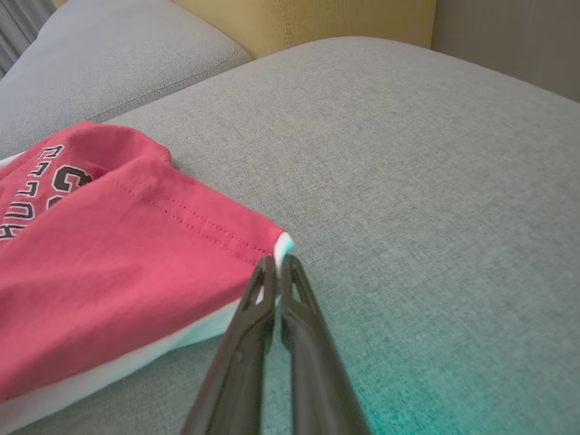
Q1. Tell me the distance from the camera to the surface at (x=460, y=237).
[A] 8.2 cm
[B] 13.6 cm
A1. B

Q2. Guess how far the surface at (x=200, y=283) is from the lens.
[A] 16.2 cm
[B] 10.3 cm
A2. B

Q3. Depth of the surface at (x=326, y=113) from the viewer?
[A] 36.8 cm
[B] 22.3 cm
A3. B

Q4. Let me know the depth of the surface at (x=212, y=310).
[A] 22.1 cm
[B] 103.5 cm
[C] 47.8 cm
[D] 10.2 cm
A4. D

